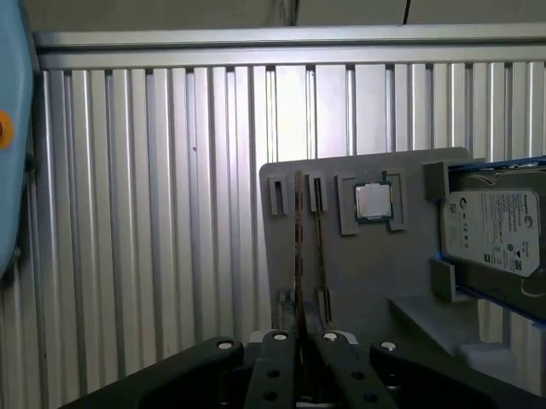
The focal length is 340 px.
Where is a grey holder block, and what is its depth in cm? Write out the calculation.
Pixel: (442, 272)
Edges: (432, 258), (456, 302)
Size in the image = sqrt((456 - 432)**2 + (302 - 258)**2) = 50 px
True size ~ 4.5 cm
Distance from the camera = focal length * true size / size in the image = 340 * 4.5 / 50 = 30.6 cm
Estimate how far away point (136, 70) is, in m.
0.325
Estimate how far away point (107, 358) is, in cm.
33.6
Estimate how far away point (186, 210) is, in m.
0.331
